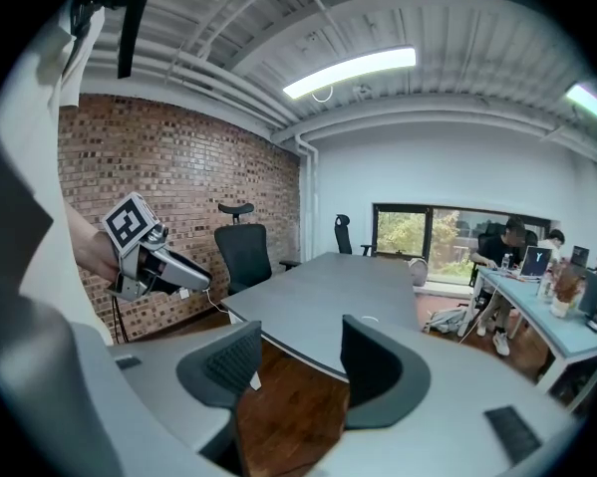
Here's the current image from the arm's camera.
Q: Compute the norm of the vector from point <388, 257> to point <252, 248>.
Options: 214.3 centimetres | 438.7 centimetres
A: 214.3 centimetres
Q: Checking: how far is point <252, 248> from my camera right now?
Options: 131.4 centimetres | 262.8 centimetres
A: 131.4 centimetres
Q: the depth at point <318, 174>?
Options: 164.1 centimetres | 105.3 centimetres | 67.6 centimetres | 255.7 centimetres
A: 255.7 centimetres
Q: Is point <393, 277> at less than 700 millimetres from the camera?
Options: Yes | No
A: No
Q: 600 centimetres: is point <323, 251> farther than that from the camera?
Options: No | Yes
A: No
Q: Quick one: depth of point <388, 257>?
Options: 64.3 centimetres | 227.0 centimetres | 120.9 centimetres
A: 227.0 centimetres
